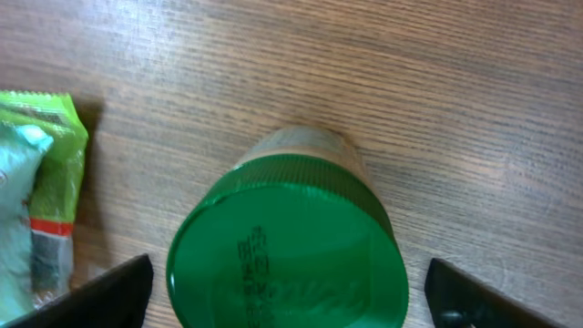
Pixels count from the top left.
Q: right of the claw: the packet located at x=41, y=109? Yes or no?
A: no
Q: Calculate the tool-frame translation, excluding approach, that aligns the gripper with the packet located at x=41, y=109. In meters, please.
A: left by 0.13 meters and up by 0.03 meters
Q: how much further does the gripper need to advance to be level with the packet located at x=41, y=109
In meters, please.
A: 0.08 meters
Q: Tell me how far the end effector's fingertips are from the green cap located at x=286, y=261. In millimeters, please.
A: 24 millimeters
